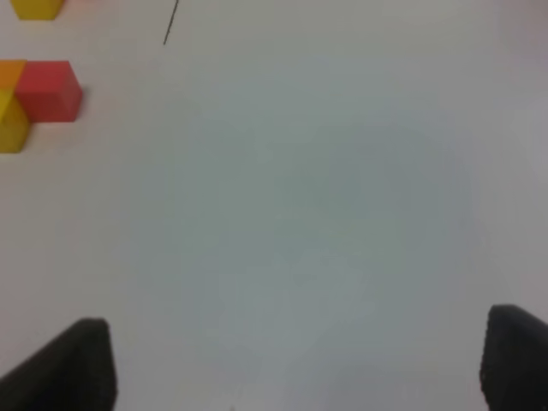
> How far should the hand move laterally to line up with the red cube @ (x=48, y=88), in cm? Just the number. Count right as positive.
-20.4
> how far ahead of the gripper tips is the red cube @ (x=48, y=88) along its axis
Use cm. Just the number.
37.4
